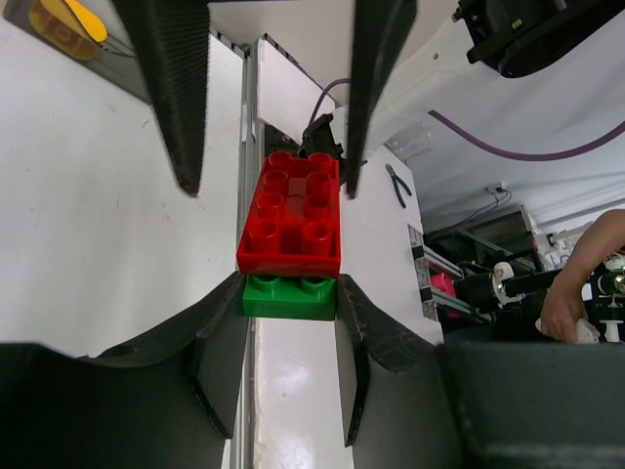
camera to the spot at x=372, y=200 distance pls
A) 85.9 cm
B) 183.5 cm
A)
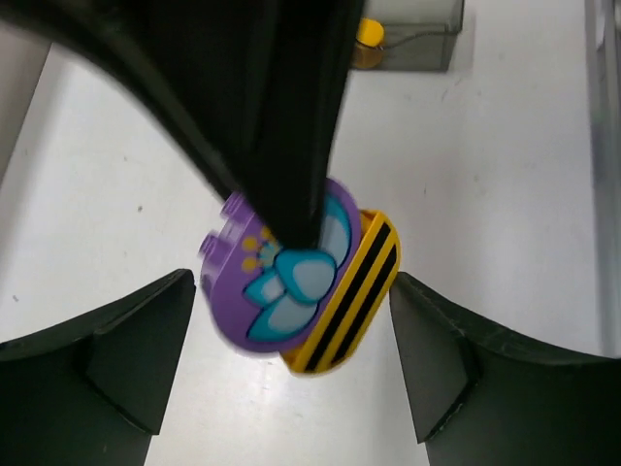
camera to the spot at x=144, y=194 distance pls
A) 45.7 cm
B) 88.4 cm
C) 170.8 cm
A)
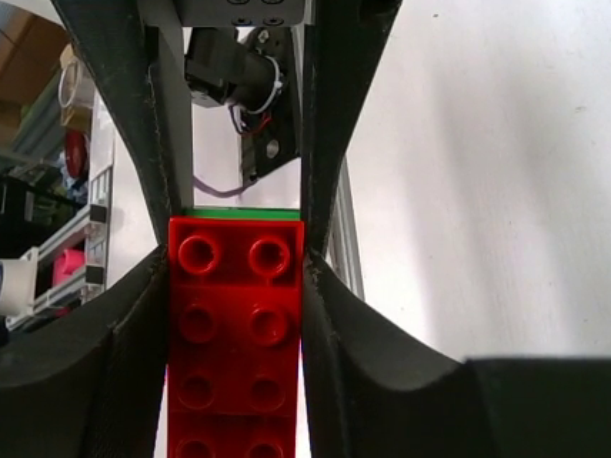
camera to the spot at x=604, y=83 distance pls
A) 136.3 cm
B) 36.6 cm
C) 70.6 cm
B)
